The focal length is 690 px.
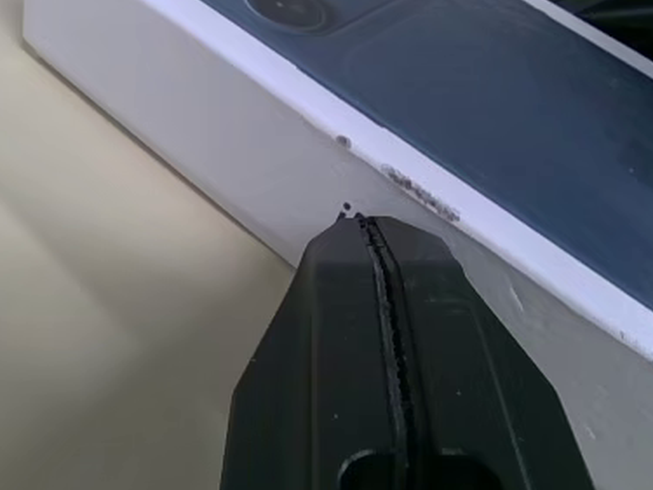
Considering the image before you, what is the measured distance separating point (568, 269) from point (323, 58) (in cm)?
5.1

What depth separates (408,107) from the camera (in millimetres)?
111

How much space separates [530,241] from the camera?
0.096 metres

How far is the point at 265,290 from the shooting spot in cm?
11.5

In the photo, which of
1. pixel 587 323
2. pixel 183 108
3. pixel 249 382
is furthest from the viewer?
pixel 183 108

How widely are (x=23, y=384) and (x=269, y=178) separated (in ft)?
0.152

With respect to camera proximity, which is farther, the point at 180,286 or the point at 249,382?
the point at 180,286

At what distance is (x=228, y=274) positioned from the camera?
114 mm

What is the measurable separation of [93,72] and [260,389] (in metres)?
0.080

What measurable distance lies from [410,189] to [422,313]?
0.094 feet

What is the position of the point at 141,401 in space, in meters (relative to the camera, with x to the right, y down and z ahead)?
(-0.025, 0.021, 0.096)

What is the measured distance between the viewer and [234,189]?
118 mm

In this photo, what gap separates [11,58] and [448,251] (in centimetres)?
9.5

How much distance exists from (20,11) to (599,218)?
0.398 ft

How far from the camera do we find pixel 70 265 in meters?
0.106

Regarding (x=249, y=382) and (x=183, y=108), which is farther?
(x=183, y=108)

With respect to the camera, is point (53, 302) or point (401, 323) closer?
point (401, 323)

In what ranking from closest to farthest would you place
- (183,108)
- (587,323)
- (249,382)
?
(249,382)
(587,323)
(183,108)

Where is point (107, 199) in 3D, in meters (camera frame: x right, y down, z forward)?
(-0.037, -0.008, 0.116)

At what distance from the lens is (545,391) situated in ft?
0.221

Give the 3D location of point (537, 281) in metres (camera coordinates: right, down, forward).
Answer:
(0.028, 0.005, 0.093)

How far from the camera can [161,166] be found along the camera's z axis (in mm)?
125

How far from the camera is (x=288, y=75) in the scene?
10.6cm
